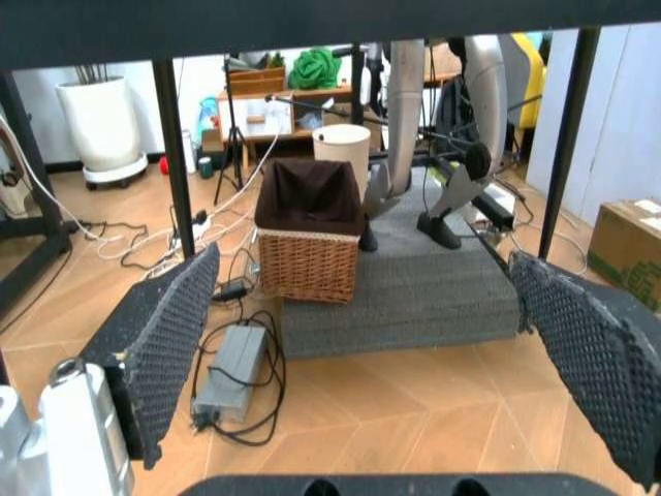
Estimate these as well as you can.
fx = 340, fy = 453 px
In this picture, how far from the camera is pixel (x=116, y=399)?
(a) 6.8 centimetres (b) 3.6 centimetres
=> (a)
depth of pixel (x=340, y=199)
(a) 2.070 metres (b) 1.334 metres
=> (b)
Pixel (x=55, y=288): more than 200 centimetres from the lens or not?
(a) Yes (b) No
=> (b)
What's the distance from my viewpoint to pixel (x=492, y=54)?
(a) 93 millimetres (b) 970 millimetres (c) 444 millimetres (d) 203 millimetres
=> (b)
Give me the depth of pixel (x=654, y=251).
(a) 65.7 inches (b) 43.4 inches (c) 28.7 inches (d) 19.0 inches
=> (b)
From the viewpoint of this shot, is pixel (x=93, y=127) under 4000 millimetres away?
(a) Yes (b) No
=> (a)
